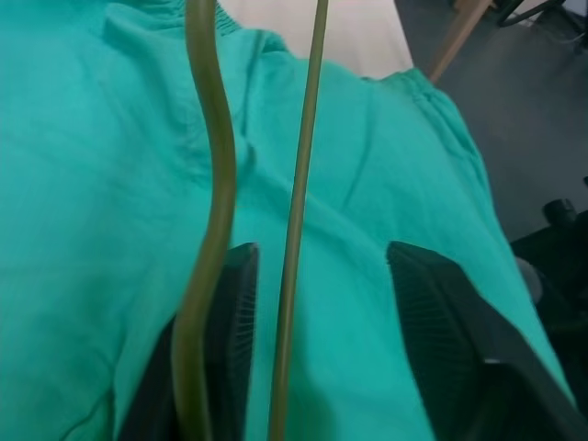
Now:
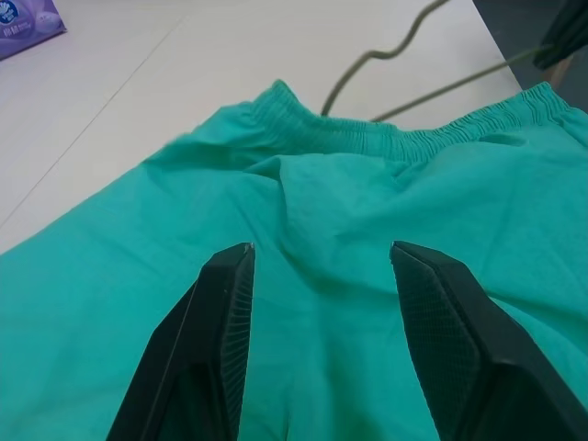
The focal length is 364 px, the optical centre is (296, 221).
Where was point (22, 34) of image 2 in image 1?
out of view
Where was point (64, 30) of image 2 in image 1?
out of view
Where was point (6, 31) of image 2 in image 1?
out of view
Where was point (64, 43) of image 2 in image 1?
out of view
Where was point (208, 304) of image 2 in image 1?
on the gripper
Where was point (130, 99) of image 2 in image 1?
out of view
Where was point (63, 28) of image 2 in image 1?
out of view
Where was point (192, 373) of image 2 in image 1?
on the gripper
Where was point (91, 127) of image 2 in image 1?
out of view
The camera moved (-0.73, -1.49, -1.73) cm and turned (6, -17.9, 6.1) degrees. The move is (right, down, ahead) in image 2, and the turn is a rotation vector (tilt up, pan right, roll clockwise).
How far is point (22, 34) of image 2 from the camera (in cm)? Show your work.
Same point in image 1: out of view, so can't triangulate
Depth by eye: about 43.5 cm
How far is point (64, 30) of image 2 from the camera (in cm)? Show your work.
Same point in image 1: out of view, so can't triangulate
Depth by eye: about 47.7 cm
